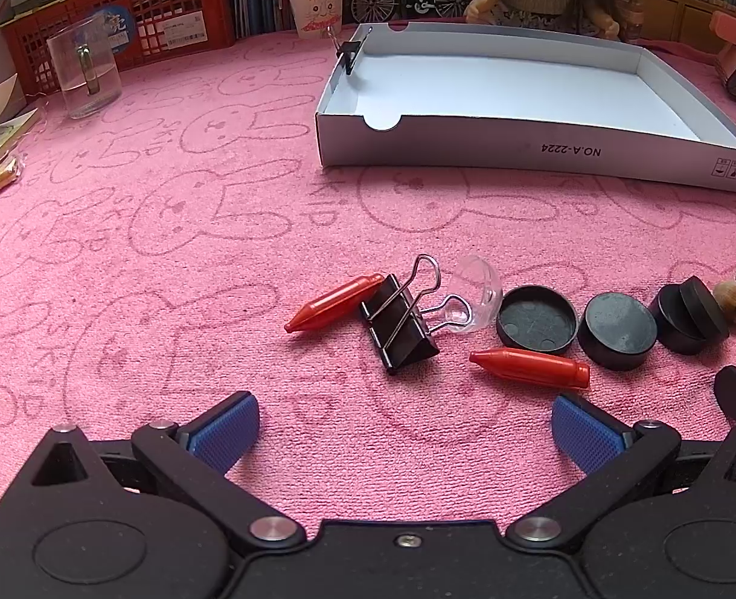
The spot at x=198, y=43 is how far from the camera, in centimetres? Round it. 49 cm.
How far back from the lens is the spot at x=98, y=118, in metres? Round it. 0.38 m.
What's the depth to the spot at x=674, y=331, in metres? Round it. 0.15 m.
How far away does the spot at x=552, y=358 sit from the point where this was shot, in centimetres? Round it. 15 cm.
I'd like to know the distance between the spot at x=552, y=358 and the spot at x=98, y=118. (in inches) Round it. 18 in.
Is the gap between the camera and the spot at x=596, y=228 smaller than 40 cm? Yes.
